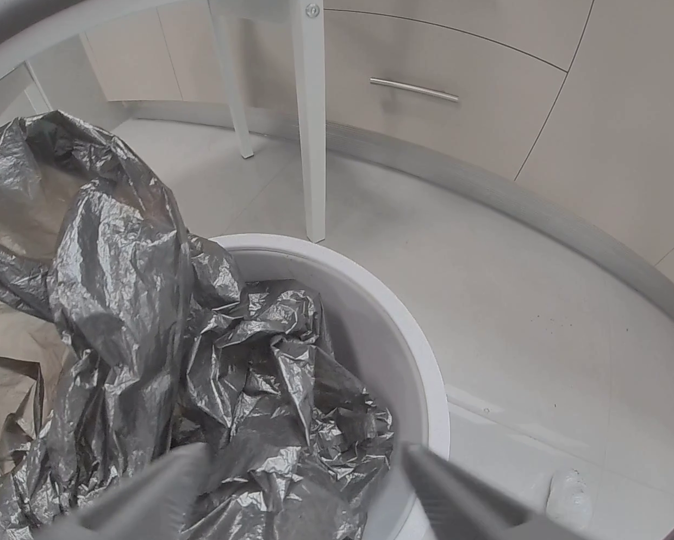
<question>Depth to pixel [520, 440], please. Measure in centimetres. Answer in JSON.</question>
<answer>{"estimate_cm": 33.3}</answer>
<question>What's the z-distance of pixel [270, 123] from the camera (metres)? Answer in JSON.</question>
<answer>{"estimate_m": 0.692}</answer>
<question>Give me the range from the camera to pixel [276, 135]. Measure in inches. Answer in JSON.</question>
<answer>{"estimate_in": 28.2}</answer>
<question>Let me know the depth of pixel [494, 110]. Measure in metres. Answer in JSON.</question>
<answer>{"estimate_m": 0.422}</answer>
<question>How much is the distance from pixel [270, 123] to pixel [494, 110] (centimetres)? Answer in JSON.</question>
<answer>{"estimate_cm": 52.6}</answer>
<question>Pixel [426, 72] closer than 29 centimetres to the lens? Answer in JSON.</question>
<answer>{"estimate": false}</answer>
